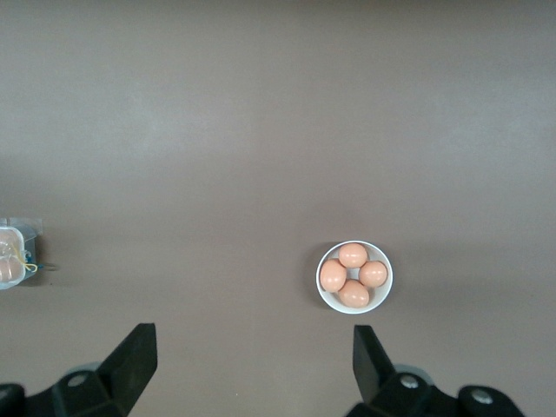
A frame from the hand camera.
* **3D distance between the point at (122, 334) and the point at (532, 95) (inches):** 31.4
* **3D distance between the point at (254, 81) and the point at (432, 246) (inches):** 15.7
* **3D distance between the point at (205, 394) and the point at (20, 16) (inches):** 28.1
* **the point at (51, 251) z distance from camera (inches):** 23.2
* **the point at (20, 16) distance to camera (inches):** 21.4
